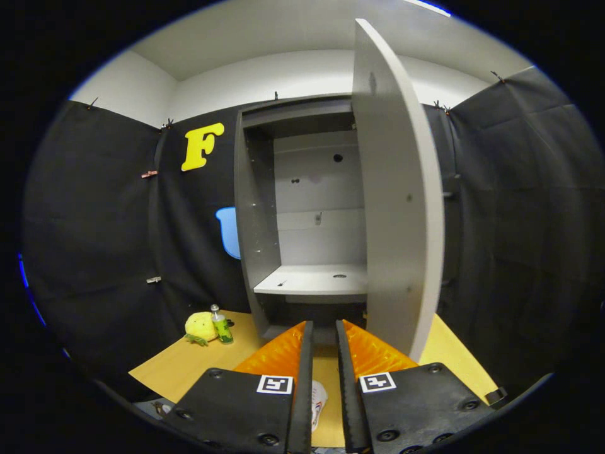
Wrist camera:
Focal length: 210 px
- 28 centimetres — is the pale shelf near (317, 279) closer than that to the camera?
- nope
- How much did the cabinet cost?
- I can't tell its price from a photo.
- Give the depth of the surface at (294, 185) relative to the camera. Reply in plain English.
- Roughly 76.4 centimetres from the viewpoint.
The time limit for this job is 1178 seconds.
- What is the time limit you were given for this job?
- 1178 seconds.
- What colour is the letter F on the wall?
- The letter F is yellow.
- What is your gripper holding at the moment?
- My gripper doesn't appear to be holding anything.
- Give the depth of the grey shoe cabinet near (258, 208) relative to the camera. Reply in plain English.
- Roughly 62.6 centimetres.
